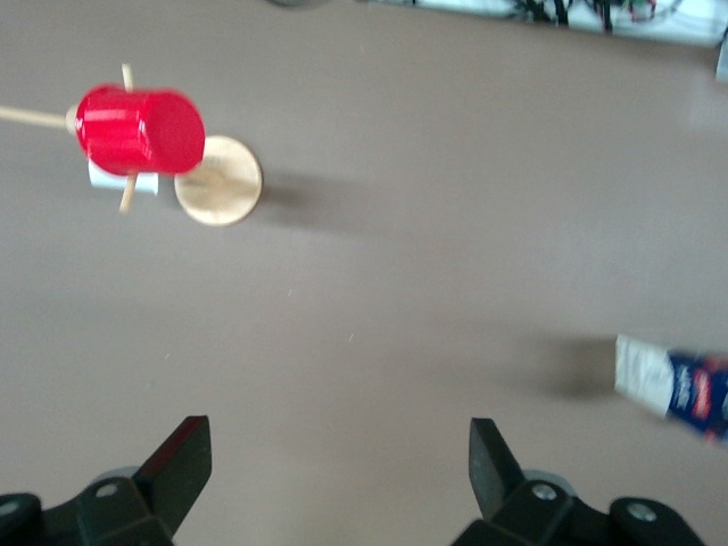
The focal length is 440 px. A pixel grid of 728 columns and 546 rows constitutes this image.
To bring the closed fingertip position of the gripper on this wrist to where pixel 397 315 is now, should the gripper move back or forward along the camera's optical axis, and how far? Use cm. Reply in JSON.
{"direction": "forward", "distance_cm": 46.5}

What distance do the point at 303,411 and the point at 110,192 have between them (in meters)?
0.426

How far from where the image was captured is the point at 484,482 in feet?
0.427

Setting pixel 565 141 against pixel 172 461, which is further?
pixel 565 141

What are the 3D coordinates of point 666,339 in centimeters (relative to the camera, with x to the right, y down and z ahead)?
(41.8, 8.6, 61.2)

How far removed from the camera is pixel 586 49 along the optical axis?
0.597 metres

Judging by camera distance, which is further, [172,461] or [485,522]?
[172,461]

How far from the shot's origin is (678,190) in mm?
600

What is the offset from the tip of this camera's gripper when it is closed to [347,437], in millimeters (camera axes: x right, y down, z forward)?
(-19, 171, 478)

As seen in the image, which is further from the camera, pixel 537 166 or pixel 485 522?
pixel 537 166

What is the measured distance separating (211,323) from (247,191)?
0.199m

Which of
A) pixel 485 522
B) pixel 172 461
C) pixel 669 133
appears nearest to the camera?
pixel 485 522

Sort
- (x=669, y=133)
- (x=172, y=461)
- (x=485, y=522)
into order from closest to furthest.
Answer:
(x=485, y=522), (x=172, y=461), (x=669, y=133)

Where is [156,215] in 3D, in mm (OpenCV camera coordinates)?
(-308, -91, 640)

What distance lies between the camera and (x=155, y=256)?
25.32 inches

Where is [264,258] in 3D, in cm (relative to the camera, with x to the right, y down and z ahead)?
(-14.8, -2.8, 63.5)

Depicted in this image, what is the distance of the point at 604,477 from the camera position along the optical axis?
24.68 inches

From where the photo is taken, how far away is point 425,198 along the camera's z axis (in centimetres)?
61.9

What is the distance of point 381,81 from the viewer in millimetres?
614

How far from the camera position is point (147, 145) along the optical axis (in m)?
0.331

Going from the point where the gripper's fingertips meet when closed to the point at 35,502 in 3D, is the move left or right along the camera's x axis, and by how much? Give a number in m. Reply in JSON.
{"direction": "left", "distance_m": 0.066}

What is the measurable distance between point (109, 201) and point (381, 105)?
1.376 ft

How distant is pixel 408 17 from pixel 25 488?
0.901 metres

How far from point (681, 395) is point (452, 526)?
358 mm

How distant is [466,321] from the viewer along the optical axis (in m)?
0.625

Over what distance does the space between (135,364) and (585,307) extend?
658mm

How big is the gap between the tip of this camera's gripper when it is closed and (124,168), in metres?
0.306
